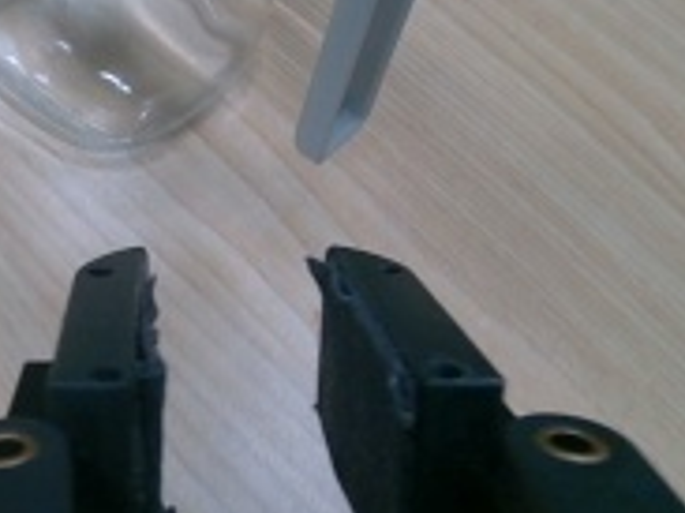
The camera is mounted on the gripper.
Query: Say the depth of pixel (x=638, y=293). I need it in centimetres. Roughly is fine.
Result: It's about 23 cm away.
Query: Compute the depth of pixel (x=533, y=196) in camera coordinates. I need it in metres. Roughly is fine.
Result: Around 0.24 m.
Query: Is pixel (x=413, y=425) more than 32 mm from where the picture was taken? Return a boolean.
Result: True
